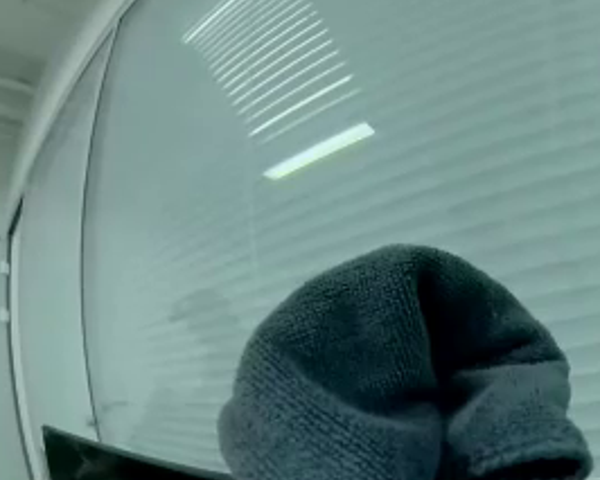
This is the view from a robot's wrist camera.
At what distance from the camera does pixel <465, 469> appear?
I'd estimate 6.5 cm.

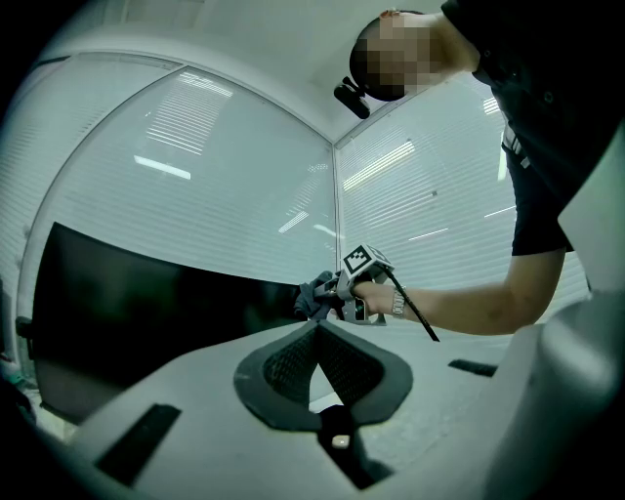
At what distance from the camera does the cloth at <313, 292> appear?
I'd estimate 38.2 cm.

